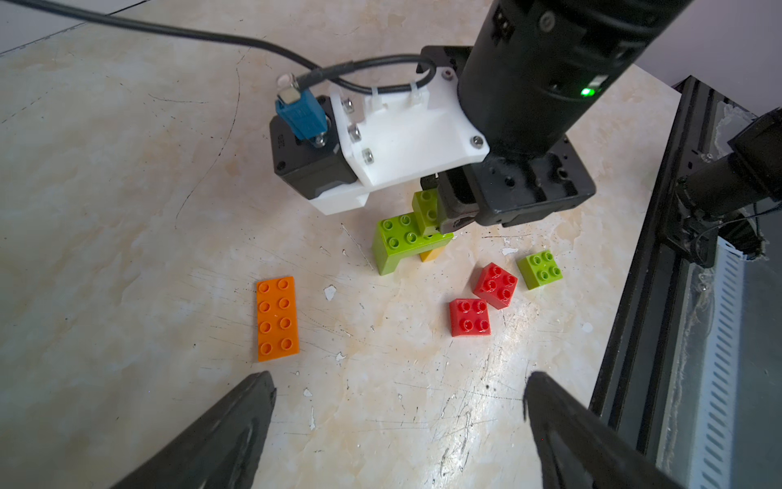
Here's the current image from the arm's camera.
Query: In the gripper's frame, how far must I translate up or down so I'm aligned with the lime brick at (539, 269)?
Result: 0.075 m down
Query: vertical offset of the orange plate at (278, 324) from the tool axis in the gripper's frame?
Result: 0.084 m down
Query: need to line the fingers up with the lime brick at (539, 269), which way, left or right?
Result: right
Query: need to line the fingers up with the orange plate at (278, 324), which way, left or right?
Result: left
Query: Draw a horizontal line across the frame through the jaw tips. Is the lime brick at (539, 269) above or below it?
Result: above
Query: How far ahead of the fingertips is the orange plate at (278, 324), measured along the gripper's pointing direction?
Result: 0.115 m
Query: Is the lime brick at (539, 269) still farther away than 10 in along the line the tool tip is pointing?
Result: nope
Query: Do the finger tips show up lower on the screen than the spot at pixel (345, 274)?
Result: yep
